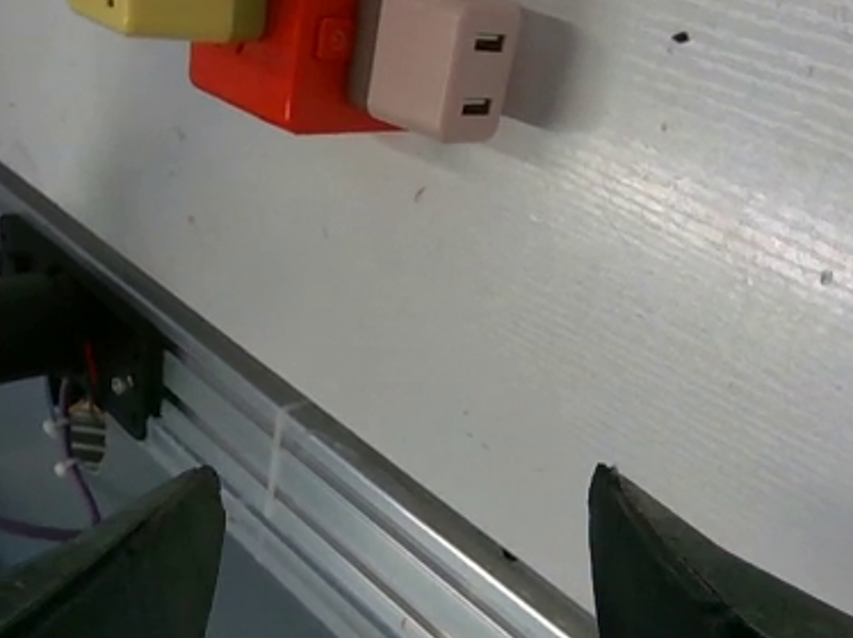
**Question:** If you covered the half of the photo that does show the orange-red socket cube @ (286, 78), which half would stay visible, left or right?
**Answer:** Right

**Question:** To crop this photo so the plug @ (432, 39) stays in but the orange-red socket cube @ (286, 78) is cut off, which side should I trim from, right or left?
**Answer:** Left

